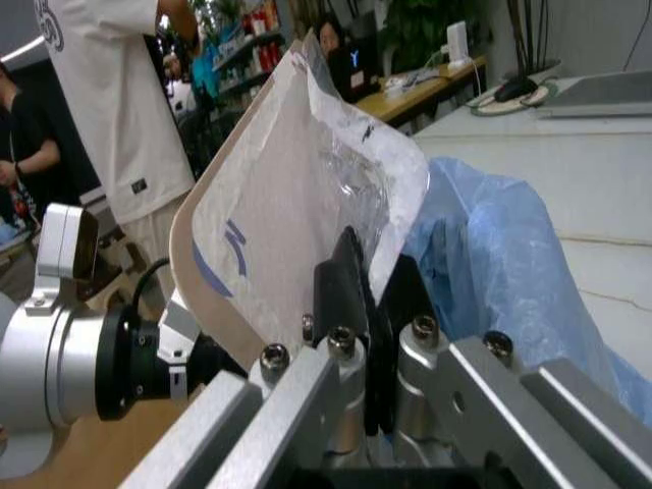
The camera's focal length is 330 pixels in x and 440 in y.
**the depth at point <423, 23> in m? Just the number.**
2.57

**does point <455, 35> exceed 3 meters in distance from the camera
(Y/N)**
N.

**How far off is point <552, 202> from whoever took this picture in m? Just the number.**
0.49

**How far off is point <585, 54> from whoever took this picture in m? Just the number.**
2.20

**Give the depth of point <648, 211> relative to the camera. Give it in m. Just the number.**
0.41

**What's the depth of point <637, 36> in this frame in m? Just the number.**
1.96

**the depth at point <497, 159> in m? Just the number.**
0.67

